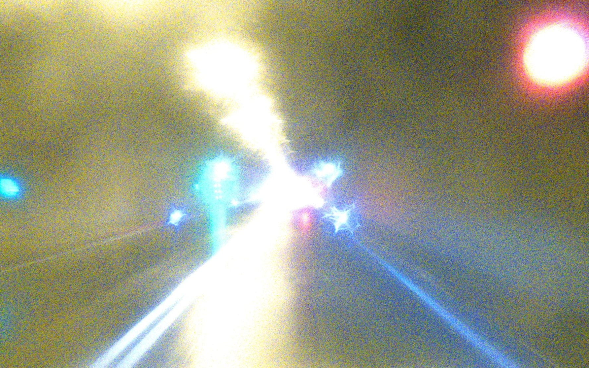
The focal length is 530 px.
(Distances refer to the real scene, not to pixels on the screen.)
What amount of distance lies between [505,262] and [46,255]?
29.4 feet

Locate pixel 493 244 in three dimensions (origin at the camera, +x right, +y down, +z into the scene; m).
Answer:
(3.56, 1.03, 9.45)

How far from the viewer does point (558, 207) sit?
7.23 m

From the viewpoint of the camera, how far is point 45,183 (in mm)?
14135

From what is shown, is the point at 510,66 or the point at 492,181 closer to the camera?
the point at 510,66

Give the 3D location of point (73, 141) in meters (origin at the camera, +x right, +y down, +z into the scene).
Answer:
(-6.72, -1.24, 16.39)

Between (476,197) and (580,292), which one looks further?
(476,197)

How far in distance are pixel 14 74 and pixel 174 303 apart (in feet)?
28.2

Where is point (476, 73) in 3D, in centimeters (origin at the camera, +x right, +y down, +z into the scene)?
(348, -201, 1010)

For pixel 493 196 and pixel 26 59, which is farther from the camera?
pixel 26 59

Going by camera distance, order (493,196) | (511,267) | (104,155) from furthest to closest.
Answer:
(104,155) > (493,196) > (511,267)

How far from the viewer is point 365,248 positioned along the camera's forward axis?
45.6 ft

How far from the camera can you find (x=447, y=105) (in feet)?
40.6

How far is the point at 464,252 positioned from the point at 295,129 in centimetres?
2317

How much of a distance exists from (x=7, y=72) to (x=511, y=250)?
10.9m

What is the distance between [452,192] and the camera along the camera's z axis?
12.0 metres

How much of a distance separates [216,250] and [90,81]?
815cm

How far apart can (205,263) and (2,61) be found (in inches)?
245

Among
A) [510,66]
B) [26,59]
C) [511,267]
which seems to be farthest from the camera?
[26,59]

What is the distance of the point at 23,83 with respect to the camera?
42.8ft

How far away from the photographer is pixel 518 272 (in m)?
8.00

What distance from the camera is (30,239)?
13.2 metres

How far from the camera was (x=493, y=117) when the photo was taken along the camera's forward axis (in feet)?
31.2
